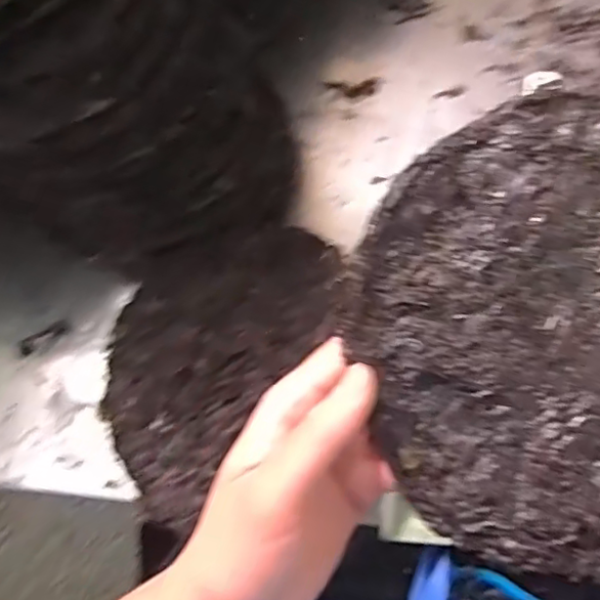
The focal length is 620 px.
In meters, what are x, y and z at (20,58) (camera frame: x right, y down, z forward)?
(-0.145, -0.129, 0.342)

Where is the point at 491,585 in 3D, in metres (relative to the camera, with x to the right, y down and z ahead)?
(0.147, 0.207, 0.492)

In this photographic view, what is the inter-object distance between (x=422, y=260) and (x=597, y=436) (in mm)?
104

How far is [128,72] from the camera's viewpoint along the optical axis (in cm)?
39.3

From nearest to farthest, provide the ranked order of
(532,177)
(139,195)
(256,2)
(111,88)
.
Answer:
1. (532,177)
2. (111,88)
3. (139,195)
4. (256,2)

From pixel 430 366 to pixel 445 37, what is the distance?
0.462 m

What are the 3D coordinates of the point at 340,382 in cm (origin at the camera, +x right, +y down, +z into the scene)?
(1.8, 3.2, 26.7)

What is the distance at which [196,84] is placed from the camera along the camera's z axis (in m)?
0.439

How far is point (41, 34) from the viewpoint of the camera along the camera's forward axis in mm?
335

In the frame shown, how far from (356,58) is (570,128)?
0.432m

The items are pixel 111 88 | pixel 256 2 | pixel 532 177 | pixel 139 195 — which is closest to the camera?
pixel 532 177

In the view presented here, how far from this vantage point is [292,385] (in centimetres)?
28.5

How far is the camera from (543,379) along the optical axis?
25.8 cm

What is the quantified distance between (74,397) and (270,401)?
336mm

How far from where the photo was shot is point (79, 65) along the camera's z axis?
36.2cm

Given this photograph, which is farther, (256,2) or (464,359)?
(256,2)

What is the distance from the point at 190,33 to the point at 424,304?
270 millimetres

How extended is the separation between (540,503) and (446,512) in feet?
0.128

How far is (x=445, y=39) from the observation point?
23.74 inches

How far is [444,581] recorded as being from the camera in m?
0.477

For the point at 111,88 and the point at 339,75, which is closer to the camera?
the point at 111,88

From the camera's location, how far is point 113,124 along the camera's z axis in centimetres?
41.4
